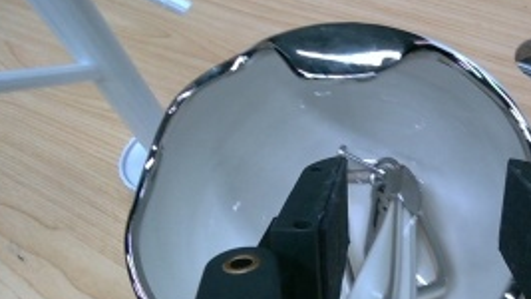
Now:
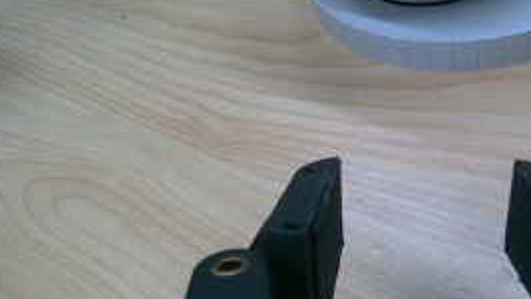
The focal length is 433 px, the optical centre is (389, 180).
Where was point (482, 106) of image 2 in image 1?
out of view
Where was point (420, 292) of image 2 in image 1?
out of view
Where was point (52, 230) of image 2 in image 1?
out of view
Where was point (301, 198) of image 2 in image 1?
on the gripper
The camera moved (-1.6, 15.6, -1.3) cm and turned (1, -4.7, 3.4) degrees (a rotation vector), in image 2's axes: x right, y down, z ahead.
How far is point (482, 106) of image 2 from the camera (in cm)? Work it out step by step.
In image 1: out of view, so can't triangulate
Depth ≈ 16.9 cm
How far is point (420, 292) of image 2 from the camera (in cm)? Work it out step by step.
In image 1: out of view, so can't triangulate
Depth ≈ 13.0 cm
